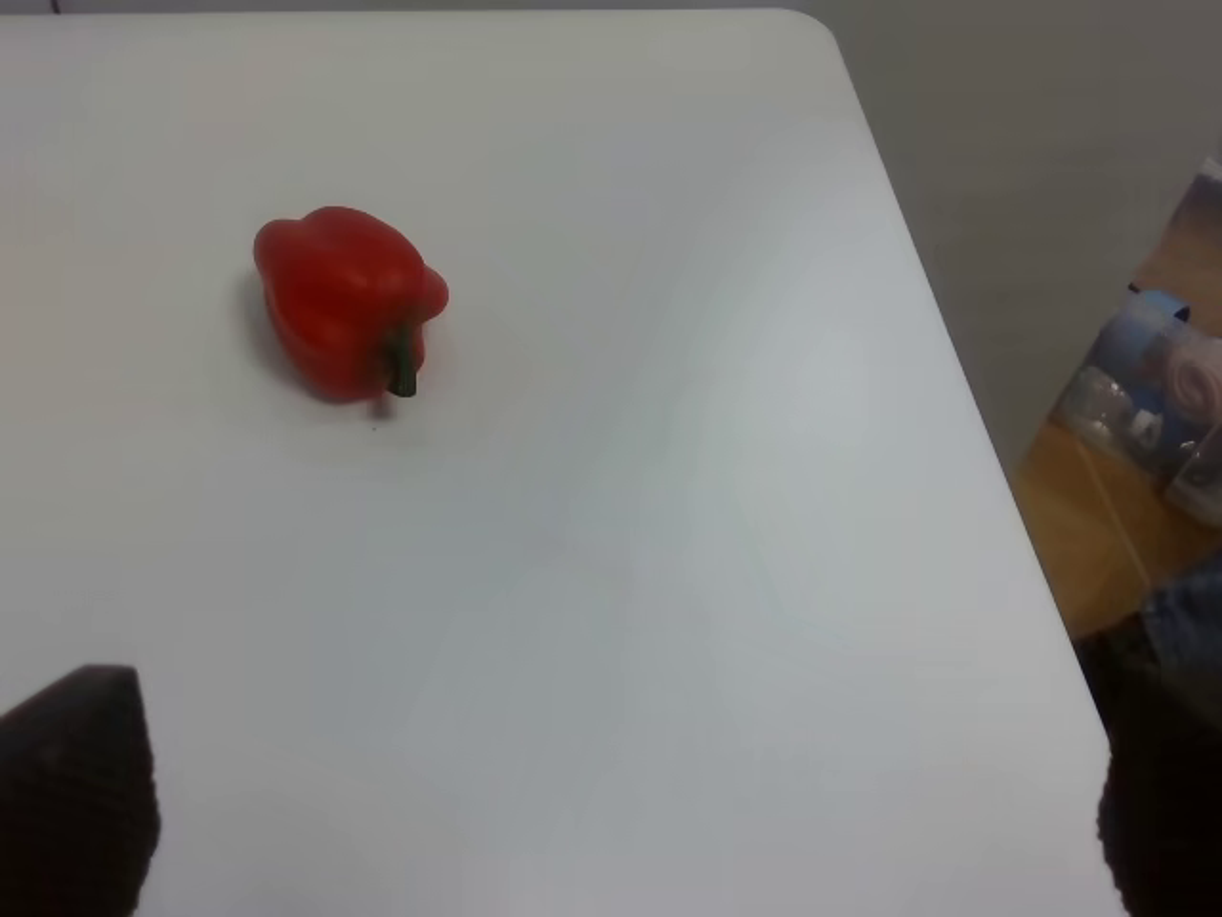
Can you estimate how wide the pepper actually is? 2.5 inches.
So how far away from us is the pepper in this picture? 15.7 inches.
